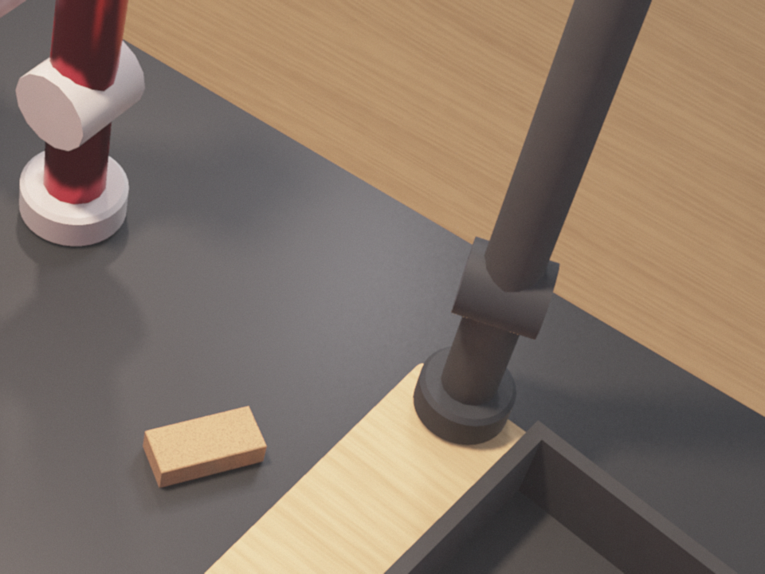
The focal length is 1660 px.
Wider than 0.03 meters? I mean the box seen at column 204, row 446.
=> yep
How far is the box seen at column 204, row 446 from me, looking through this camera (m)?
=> roughly 1.27 meters
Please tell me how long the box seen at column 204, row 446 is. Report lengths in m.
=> roughly 0.09 meters
